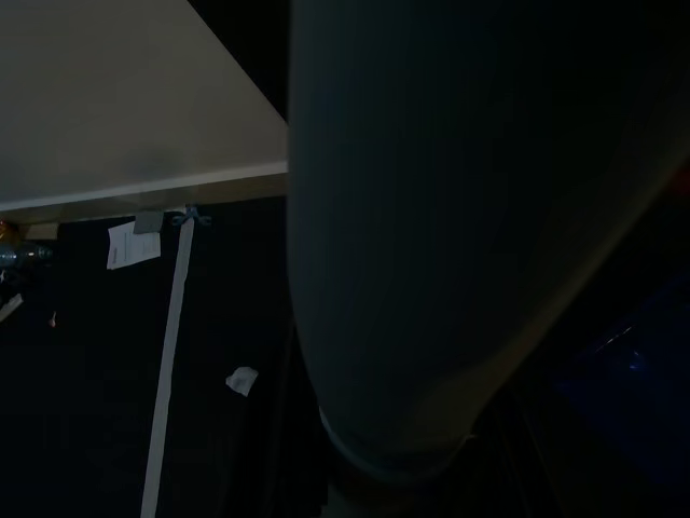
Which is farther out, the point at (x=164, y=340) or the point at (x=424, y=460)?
The point at (x=164, y=340)
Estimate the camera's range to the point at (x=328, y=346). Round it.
6 centimeters
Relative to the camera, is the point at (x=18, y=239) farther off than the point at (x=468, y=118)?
Yes
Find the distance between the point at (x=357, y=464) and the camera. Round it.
7 centimeters
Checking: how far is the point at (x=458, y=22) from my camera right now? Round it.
6 centimeters
